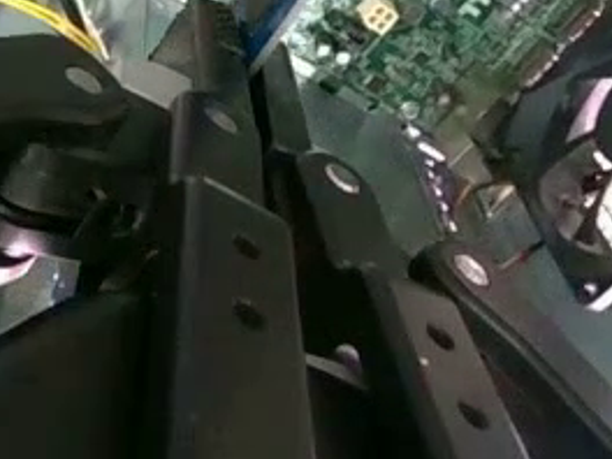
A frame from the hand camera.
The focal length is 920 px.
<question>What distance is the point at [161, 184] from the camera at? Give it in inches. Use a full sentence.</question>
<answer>The camera is separated from the point at [161, 184] by 4.1 in.</answer>
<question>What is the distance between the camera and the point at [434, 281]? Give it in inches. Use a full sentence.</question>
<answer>The distance from the camera to the point at [434, 281] is 4.8 in.</answer>
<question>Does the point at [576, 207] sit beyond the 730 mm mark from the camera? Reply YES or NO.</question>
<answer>NO</answer>
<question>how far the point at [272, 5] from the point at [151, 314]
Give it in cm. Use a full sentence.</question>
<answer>The segment joining the point at [272, 5] and the point at [151, 314] has a length of 7.9 cm.</answer>
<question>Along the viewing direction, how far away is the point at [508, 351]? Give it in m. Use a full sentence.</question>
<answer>The point at [508, 351] has a depth from the camera of 0.115 m.</answer>
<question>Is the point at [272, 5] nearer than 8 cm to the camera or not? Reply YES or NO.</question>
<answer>NO</answer>
